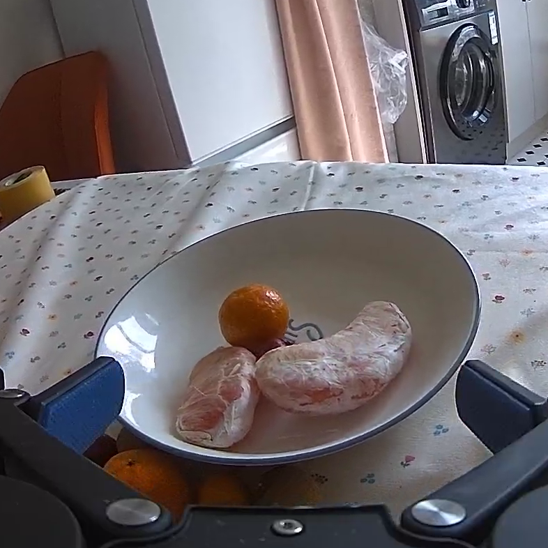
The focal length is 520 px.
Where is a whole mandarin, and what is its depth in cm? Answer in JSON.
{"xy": [254, 319], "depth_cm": 27.0}
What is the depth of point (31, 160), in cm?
123.8
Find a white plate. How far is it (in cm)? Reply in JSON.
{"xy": [419, 257], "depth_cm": 29.5}
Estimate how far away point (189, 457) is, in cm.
19.0
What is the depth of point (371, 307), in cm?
27.6
